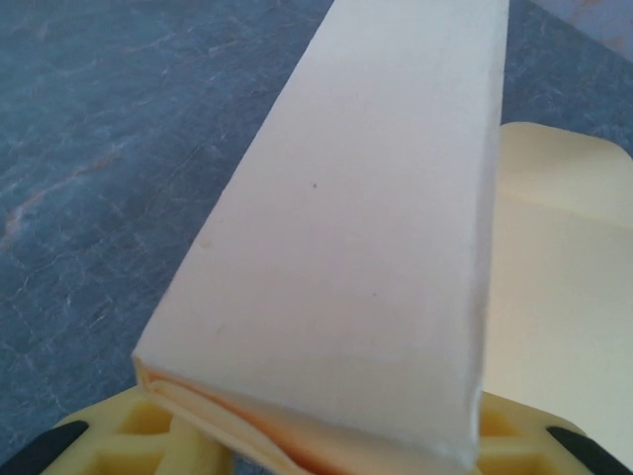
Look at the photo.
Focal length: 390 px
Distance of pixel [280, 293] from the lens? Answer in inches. Approximately 2.5 in.
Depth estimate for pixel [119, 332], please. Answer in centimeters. 19.3 cm or so.
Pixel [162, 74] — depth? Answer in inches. Maybe 12.4 in.
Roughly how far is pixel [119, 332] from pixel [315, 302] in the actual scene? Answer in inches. About 6.6 in.
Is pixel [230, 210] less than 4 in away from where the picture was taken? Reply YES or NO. YES
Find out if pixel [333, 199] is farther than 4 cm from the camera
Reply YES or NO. YES
